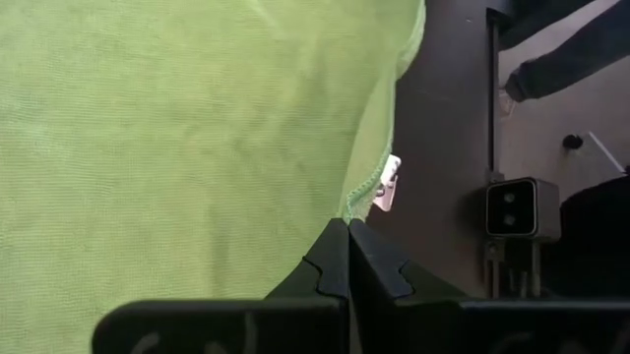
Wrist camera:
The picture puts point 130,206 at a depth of 204 mm.
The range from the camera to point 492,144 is 292 mm.
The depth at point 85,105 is 208 mm.
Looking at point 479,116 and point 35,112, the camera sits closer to point 35,112.
